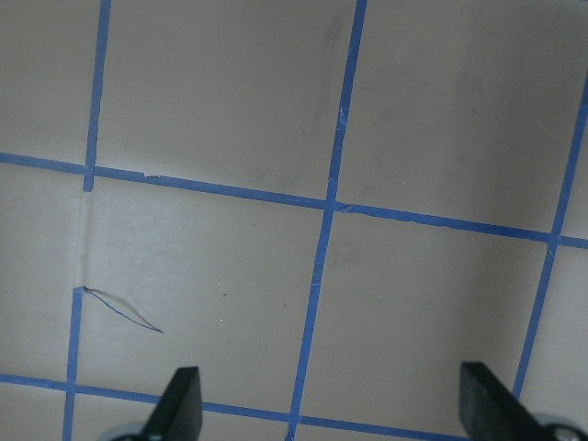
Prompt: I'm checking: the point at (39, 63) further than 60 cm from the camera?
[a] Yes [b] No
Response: [b]

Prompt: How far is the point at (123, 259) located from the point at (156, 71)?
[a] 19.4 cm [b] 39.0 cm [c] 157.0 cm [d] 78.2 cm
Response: [a]

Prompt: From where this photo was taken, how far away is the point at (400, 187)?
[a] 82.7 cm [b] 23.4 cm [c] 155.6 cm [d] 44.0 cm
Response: [d]

